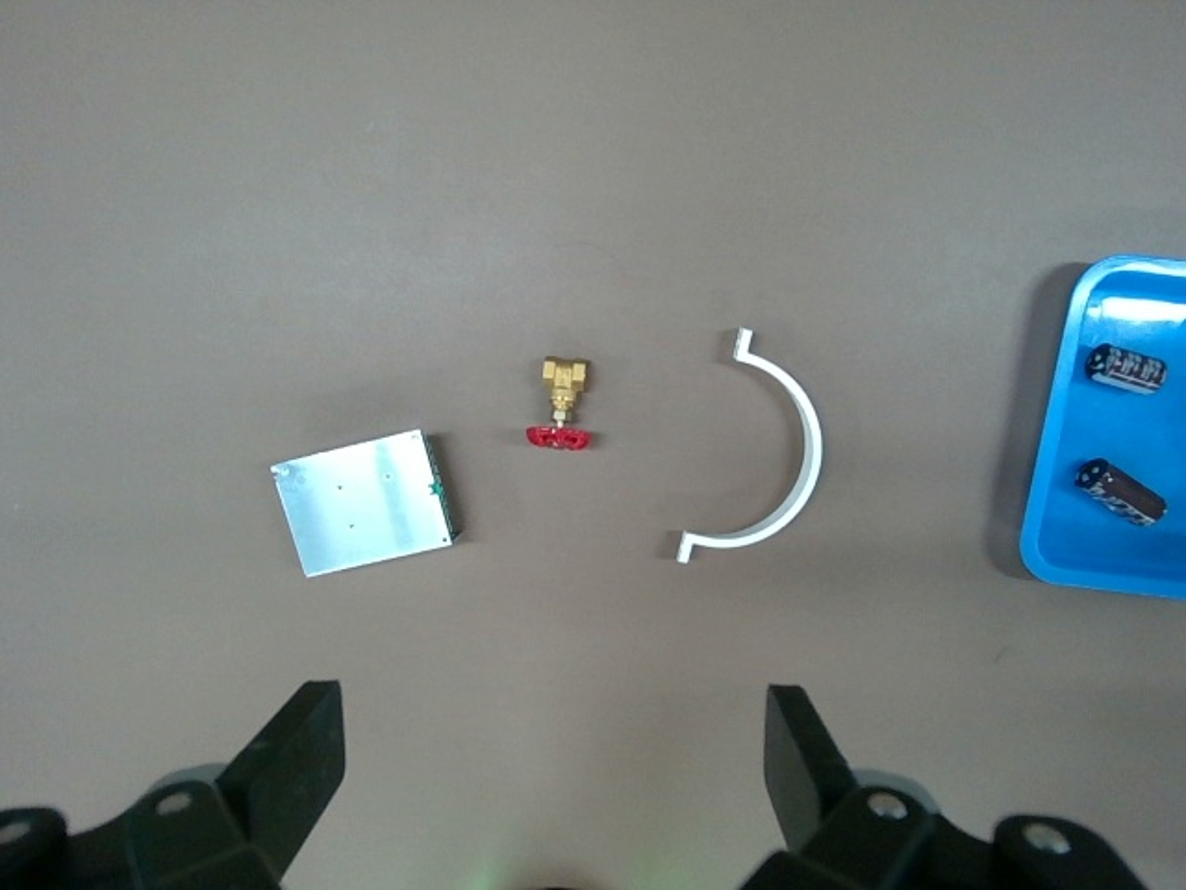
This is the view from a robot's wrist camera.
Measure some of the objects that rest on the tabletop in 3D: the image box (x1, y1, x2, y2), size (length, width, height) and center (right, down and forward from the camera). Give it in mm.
- white curved handle: [676, 328, 823, 564]; [193, 96, 25]; [137, 12, 594] mm

